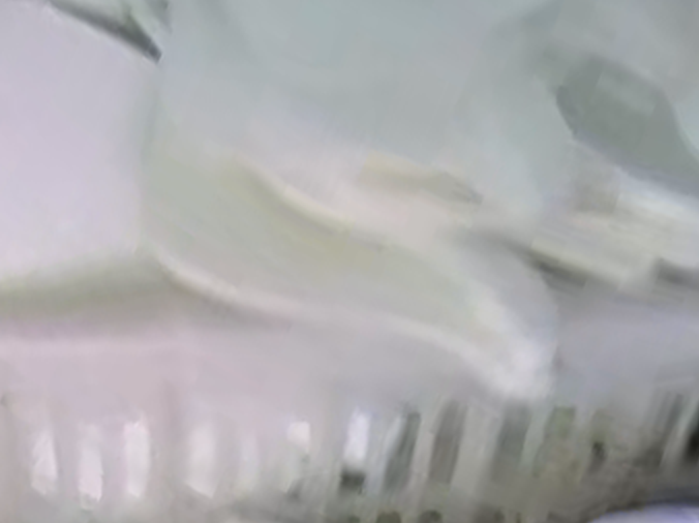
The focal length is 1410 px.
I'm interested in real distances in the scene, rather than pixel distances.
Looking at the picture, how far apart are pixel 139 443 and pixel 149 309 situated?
0.089m

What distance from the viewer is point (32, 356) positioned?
0.499 m

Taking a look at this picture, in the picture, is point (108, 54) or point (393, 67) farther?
point (393, 67)

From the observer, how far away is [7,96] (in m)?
0.556

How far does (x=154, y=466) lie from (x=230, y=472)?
33 mm

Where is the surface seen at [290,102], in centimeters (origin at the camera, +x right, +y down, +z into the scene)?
(-2.1, -5.8, 51.3)

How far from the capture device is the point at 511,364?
45.0cm

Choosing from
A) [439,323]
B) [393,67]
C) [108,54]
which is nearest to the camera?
[439,323]

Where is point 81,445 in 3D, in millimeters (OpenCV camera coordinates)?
(-104, 72, 542)

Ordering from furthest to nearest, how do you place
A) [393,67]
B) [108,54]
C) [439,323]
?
1. [393,67]
2. [108,54]
3. [439,323]

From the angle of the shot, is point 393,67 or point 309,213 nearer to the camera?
point 309,213

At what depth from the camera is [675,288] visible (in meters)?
0.522

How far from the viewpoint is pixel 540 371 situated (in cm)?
44.9

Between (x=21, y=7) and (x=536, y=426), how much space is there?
0.289m

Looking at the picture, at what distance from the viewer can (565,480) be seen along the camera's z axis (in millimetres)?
671

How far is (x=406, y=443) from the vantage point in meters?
0.597

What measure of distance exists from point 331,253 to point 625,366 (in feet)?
0.403

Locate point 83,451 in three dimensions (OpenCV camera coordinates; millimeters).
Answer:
(-104, 75, 546)

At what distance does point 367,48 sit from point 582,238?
0.438ft

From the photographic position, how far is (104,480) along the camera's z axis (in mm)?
562

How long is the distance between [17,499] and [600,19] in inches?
11.45

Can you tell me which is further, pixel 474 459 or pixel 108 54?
pixel 474 459

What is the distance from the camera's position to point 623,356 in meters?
0.526
